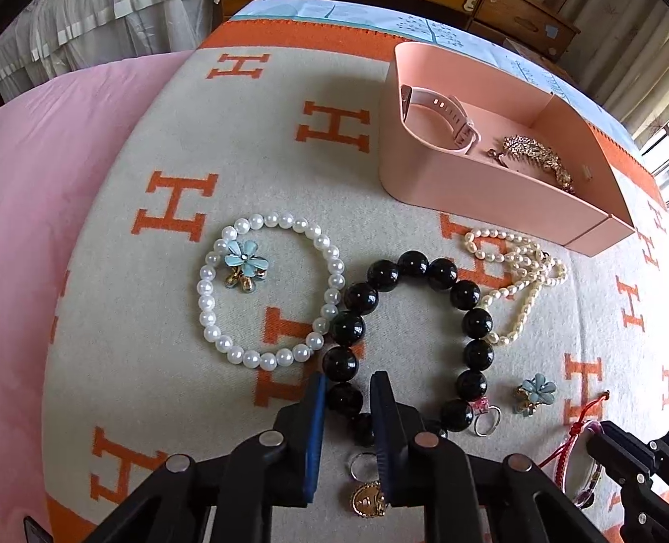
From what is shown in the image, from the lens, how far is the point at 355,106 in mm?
195

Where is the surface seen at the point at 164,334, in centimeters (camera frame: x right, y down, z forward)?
(-8.1, 2.8, 12.7)

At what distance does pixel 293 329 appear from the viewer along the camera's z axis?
0.442ft

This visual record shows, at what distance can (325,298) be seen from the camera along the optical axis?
0.455 ft

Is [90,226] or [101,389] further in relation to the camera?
[90,226]

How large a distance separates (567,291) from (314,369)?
16.9 centimetres

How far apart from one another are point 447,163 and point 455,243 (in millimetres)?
49

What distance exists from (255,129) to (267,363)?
0.14 metres

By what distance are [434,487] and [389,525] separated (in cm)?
8.4

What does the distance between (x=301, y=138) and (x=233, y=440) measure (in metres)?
0.17

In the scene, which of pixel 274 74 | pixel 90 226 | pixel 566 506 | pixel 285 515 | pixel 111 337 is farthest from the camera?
pixel 274 74

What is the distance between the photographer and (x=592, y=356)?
0.14 meters

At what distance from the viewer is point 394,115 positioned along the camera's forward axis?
14.1 cm

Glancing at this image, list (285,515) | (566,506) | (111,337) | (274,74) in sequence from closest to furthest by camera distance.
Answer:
(566,506)
(285,515)
(111,337)
(274,74)

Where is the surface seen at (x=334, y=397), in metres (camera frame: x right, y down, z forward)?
(0.000, 0.051, 0.116)

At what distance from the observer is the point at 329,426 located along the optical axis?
12.0cm

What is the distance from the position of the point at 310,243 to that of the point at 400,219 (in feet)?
0.17

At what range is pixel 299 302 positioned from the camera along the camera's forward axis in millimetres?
140

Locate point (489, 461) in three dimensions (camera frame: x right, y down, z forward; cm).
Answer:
(4.4, 5.2, 6.5)

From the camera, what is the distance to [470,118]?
0.21 meters

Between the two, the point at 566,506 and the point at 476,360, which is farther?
the point at 476,360

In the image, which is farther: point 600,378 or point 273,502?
point 600,378

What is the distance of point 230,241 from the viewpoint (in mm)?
134
